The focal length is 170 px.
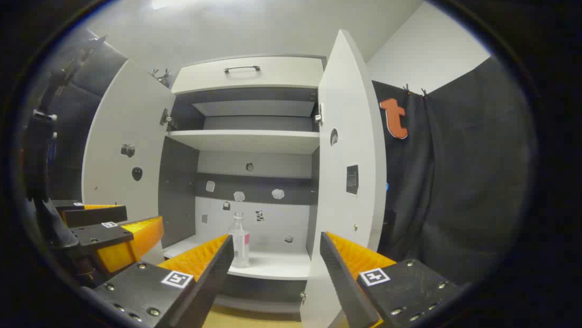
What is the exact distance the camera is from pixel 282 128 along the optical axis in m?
0.680

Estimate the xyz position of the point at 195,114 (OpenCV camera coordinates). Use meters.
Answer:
(-0.369, -0.223, 0.567)

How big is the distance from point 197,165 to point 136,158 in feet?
1.166

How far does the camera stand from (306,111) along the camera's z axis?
0.617 metres

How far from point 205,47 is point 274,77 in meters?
1.637

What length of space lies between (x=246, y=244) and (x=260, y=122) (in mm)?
528

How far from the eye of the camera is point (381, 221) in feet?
0.520

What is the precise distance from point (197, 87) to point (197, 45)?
157.0cm

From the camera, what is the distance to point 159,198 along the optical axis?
1.294ft

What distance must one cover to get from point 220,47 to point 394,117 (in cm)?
180.0

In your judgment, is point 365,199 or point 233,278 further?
point 233,278

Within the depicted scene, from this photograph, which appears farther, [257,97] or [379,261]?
[257,97]

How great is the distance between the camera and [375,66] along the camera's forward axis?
150.3 cm

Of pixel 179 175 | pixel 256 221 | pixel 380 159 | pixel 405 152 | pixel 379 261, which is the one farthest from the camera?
pixel 405 152

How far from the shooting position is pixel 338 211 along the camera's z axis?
27.2cm

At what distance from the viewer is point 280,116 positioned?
0.680 meters

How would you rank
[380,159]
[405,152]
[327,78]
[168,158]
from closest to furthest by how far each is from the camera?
[380,159]
[327,78]
[168,158]
[405,152]

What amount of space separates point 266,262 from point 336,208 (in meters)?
0.427

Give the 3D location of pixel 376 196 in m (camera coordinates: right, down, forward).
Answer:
(0.092, 0.039, 0.163)

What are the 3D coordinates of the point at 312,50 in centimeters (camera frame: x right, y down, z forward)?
(28.0, -145.3, 152.4)

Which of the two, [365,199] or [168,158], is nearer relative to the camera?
[365,199]

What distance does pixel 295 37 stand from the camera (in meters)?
1.317

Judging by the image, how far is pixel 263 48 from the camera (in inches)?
56.87
